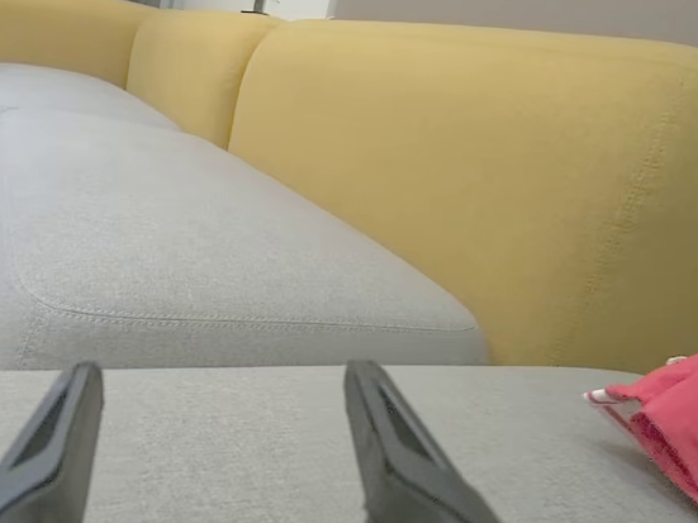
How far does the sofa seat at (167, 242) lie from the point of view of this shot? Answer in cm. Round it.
I'd estimate 64 centimeters.
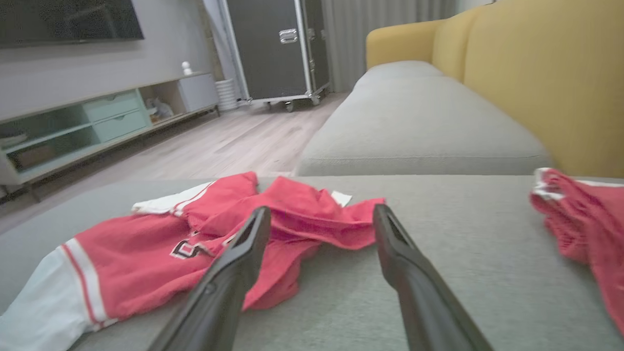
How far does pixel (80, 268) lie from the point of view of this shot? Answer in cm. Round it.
I'd estimate 22 centimeters.
